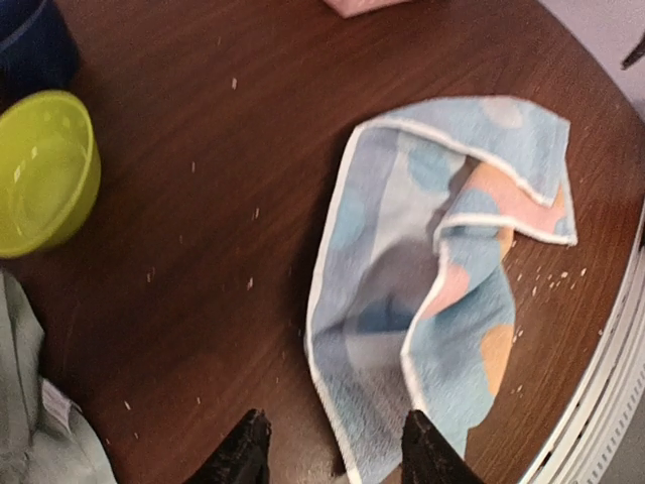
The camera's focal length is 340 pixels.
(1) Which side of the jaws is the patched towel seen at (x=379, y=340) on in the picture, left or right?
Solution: Right.
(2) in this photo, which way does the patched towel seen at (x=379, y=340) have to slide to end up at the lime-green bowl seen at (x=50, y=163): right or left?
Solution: Left.
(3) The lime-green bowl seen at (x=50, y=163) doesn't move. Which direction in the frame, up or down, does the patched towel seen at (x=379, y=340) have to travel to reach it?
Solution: Up.
